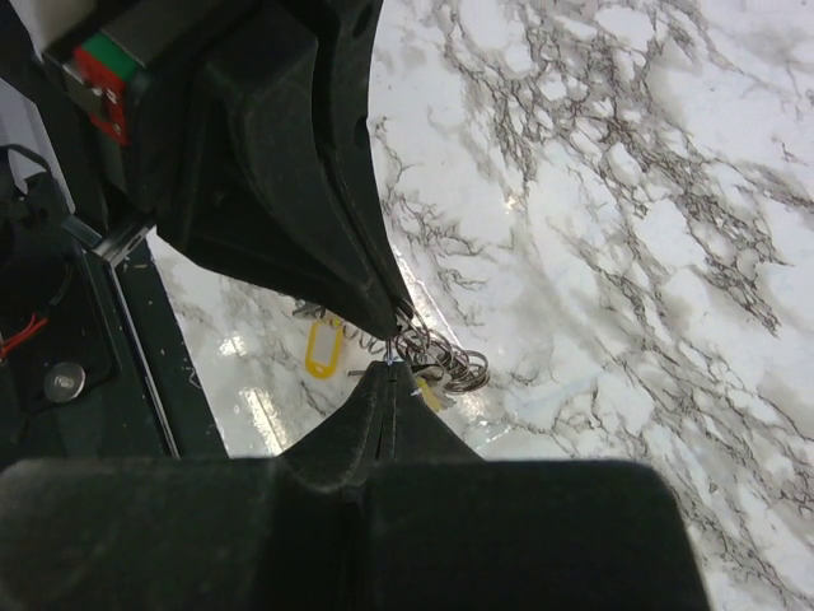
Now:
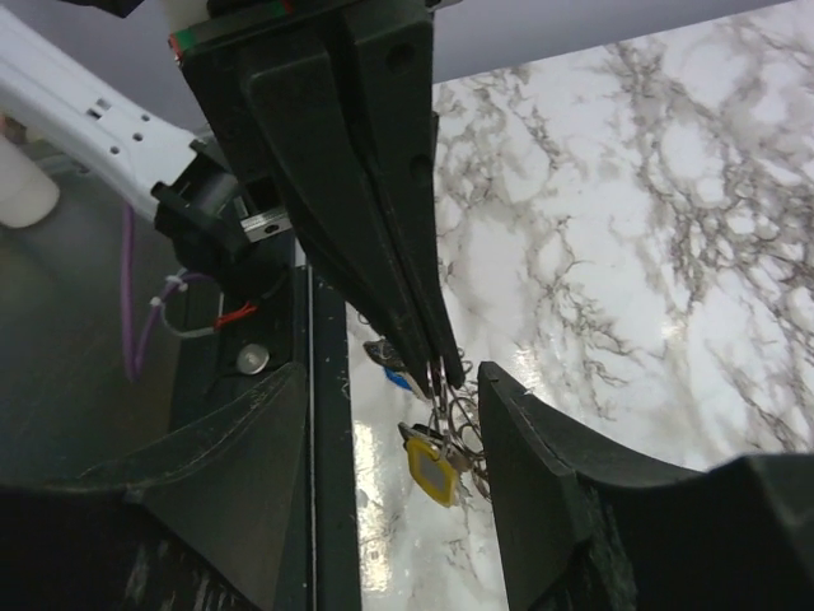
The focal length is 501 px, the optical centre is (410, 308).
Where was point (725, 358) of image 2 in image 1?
[567, 231]
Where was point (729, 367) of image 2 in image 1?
[572, 239]
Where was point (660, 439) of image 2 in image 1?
[528, 330]
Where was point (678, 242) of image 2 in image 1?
[500, 122]
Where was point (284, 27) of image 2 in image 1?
moved
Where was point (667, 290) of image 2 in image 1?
[500, 176]
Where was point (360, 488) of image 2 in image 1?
hidden
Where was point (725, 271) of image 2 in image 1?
[549, 143]
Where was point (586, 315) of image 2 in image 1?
[429, 222]
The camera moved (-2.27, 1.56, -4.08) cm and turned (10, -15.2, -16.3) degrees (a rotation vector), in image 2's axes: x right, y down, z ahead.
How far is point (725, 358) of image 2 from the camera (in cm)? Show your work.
Match in image 1: (567, 231)
Lens distortion: small
With the camera's turn undone = (567, 231) rotated by (-10, 15.2, 16.3) degrees = (733, 388)
Shift in y = 388 − 358 = 30 px
Pixels from centre = 388 − 308 = 80 px
Depth = (focal length × move down − pixels from centre × move ahead) / shift = (501 × 1.56 − 80 × (-4.08)) / 30 = (781.56 − (-326.4)) / 30 = 1107.96 / 30 = 36.9 cm
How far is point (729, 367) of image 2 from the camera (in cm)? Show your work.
Match in image 1: (572, 239)
Lens distortion: small
With the camera's turn undone = (572, 239) rotated by (-10, 15.2, 16.3) degrees = (737, 398)
Shift in y = 398 − 367 = 31 px
Pixels from centre = 398 − 308 = 90 px
Depth = (focal length × move down − pixels from centre × move ahead) / shift = (501 × 1.56 − 90 × (-4.08)) / 31 = (781.56 − (-367.2)) / 31 = 1148.76 / 31 = 37.1 cm
